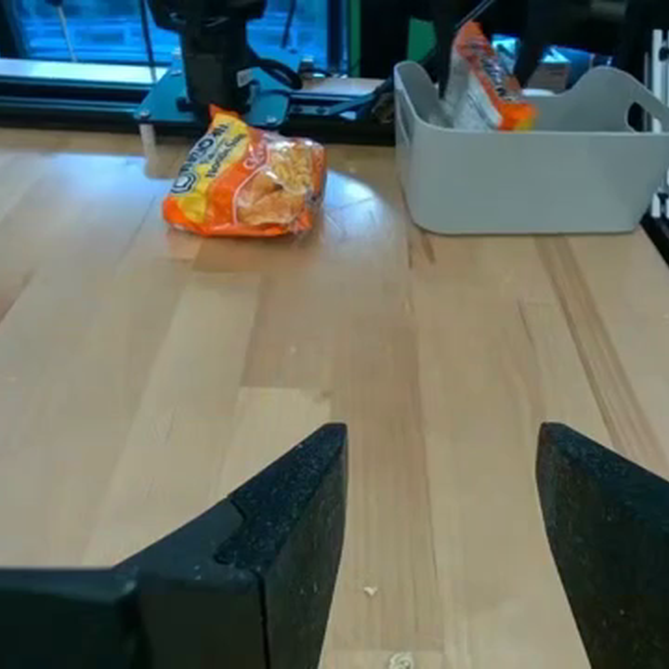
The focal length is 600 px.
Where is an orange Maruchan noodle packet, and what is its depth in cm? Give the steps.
Pixel: (249, 186)
Edges: (185, 163), (318, 209)
Apparent size = √((318 − 185)² + (209 − 163)²) = 141 px
Actual size ≈ 9.9 cm
Depth = focal length × actual size / apparent size = 600 × 9.9 / 141 = 42.1 cm
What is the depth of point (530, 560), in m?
0.25
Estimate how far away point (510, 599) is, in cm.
23.7
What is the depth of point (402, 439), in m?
0.29
